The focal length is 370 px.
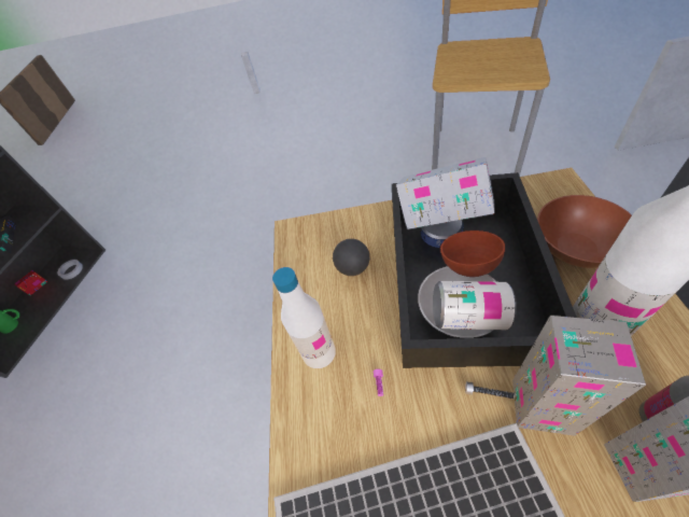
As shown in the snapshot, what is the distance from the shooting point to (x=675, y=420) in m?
0.37

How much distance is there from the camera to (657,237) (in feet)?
1.36

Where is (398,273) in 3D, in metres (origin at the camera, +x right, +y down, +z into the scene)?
(0.095, 0.025, 0.640)

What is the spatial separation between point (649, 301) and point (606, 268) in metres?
0.06

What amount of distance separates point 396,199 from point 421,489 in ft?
1.66

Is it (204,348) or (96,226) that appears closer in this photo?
(204,348)

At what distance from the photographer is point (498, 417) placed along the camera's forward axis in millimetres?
544

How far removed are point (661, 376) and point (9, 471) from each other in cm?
180.7

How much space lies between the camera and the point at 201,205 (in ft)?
6.40

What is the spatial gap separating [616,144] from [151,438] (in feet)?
7.61

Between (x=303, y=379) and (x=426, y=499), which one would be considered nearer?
(x=426, y=499)

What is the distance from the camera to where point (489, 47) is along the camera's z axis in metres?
1.61

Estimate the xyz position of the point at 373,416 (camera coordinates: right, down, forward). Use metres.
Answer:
(0.044, 0.245, 0.570)

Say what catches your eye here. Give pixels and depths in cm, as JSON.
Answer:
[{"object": "ball", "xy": [351, 256], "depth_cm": 68.9}, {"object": "box", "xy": [575, 375], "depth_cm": 37.2}, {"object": "bowl", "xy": [473, 252], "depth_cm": 68.2}, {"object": "bottle", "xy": [304, 320], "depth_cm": 51.7}]

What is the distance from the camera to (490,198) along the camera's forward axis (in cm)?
64.6

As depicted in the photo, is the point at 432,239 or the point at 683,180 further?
the point at 683,180

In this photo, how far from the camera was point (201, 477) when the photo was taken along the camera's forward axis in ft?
3.69

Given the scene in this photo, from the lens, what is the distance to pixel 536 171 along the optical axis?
5.730 ft
